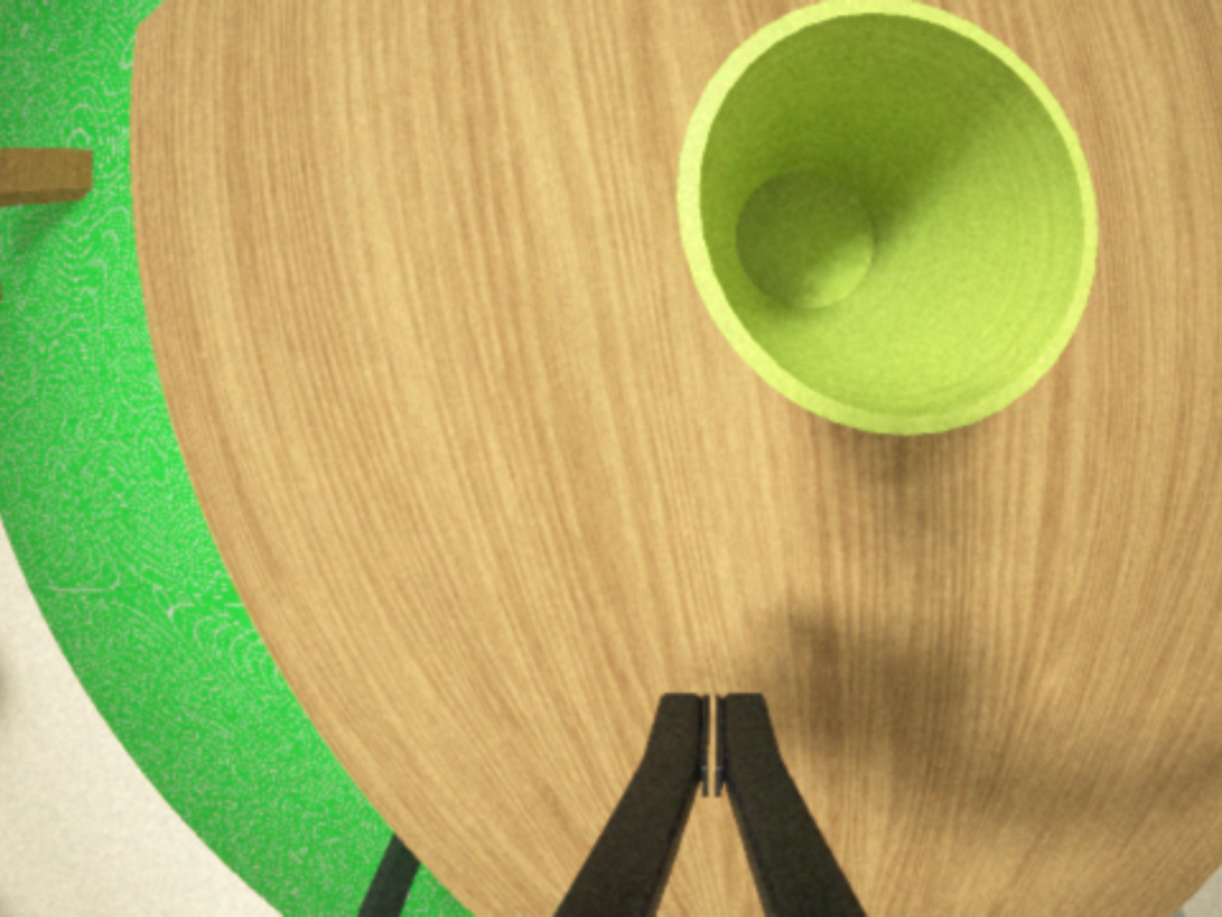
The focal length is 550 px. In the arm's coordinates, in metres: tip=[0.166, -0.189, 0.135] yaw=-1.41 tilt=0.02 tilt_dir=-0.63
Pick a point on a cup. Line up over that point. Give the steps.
Cup: pixel (887, 215)
Where the gripper would land: (708, 516)
Gap right in the image ≈ 0.055 m
Gap up in the image ≈ 0.103 m
Image right, in the arm's axes = (cos(yaw), sin(yaw)) = (cos(-1.41), sin(-1.41)) = (0.160, -0.987)
Image up, in the arm's axes = (-sin(yaw), cos(yaw)) = (0.987, 0.160)
Move = gap right × image right + gap up × image up = 0.055 × (0.160, -0.987) + 0.103 × (0.987, 0.160) = (0.110, -0.038) m
New position = tip + move = (0.166, -0.189) + (0.110, -0.038) = (0.276, -0.227) m
Distance to move = √(0.110² + (-0.038)²) = 0.116 m
Lined up before moving (within 0.02 m)? 0.116 ≥ 0.02, so no
